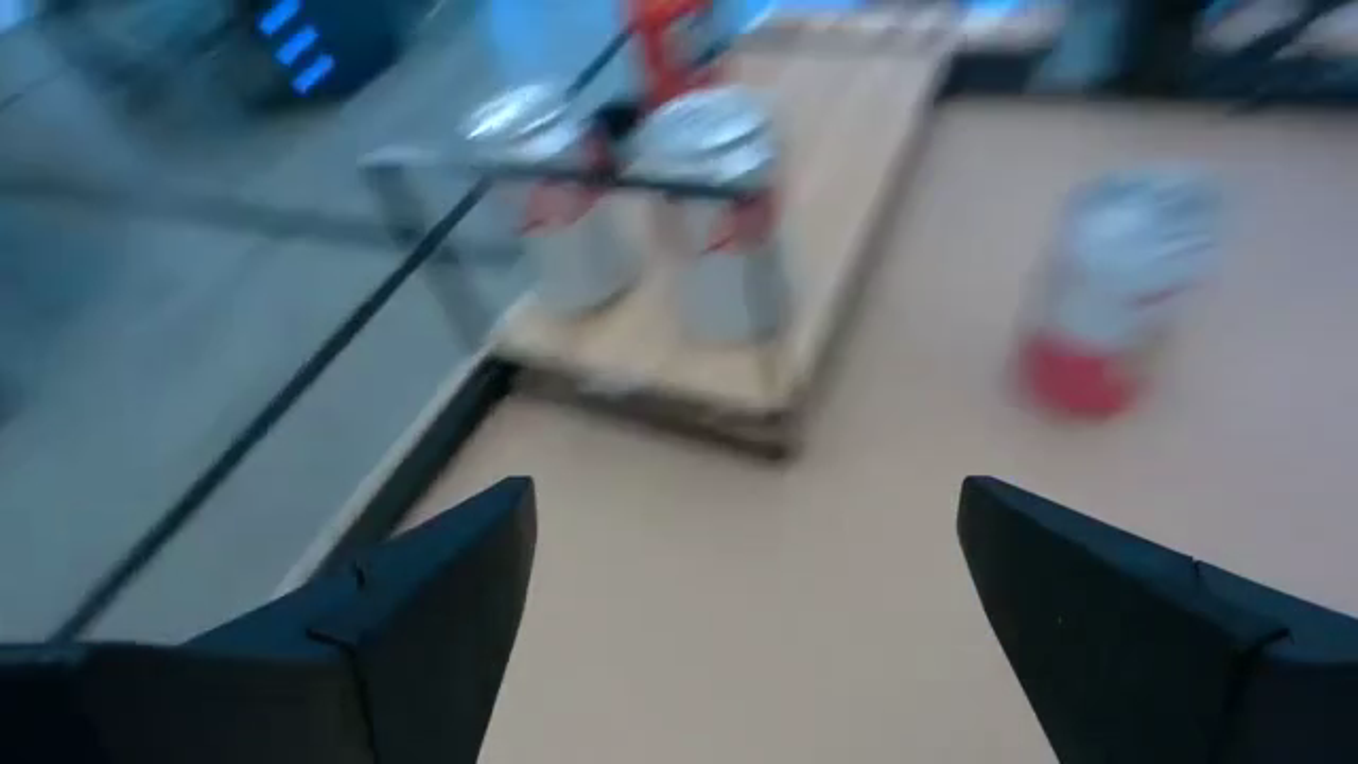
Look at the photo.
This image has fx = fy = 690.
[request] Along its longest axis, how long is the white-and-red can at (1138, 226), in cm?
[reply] 12.9 cm.
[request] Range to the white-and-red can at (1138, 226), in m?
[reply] 0.289 m.
